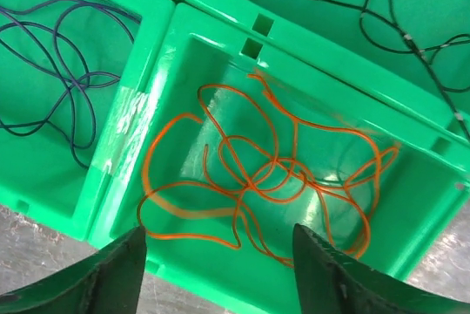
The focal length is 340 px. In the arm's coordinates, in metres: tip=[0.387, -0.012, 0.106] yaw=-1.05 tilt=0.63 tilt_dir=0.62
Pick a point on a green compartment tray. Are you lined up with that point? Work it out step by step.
Green compartment tray: at (30, 174)
Spot straight below the gripper: (229, 189)
Error right in the image ~ -0.106 m
Error up in the image ~ 0.020 m
Image right, in the arm's axes = (cos(yaw), sin(yaw)) = (cos(-1.05), sin(-1.05)) = (0.498, -0.867)
Image up, in the arm's axes = (-sin(yaw), cos(yaw)) = (0.867, 0.498)
Move = error right * image right + error up * image up = -0.106 * (0.498, -0.867) + 0.020 * (0.867, 0.498) = (-0.035, 0.102) m
New position = tip + move = (0.387, -0.012) + (-0.035, 0.102) = (0.352, 0.090) m
Length of the move = sqrt((-0.035)**2 + 0.102**2) = 0.108 m
Lined up (within 0.02 m)? 0.108 >= 0.02, so no
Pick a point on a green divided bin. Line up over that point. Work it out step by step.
Green divided bin: at (309, 18)
Spot straight below the gripper: (229, 189)
Error right in the image ~ 0.049 m
Error up in the image ~ 0.105 m
Image right, in the arm's axes = (cos(yaw), sin(yaw)) = (cos(-1.05), sin(-1.05)) = (0.498, -0.867)
Image up, in the arm's axes = (-sin(yaw), cos(yaw)) = (0.867, 0.498)
Move = error right * image right + error up * image up = 0.049 * (0.498, -0.867) + 0.105 * (0.867, 0.498) = (0.115, 0.010) m
New position = tip + move = (0.387, -0.012) + (0.115, 0.010) = (0.502, -0.002) m
Length of the move = sqrt(0.115**2 + 0.010**2) = 0.115 m
Already lined up (within 0.02 m)? 0.115 >= 0.02, so no
